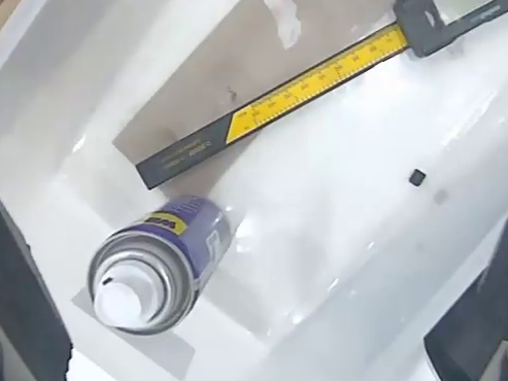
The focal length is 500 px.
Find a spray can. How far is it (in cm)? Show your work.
Location: (156, 270)
Edge pixels: (136, 222), (188, 314)
Apparent size = √((188 - 136)² + (314 - 222)²) = 106 px
Real size ≈ 4.1 cm
Distance from the camera = focal length × real size / apparent size = 500 × 4.1 / 106 = 19.3 cm
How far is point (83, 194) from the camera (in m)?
0.285
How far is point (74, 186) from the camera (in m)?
0.285
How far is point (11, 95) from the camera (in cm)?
21.3
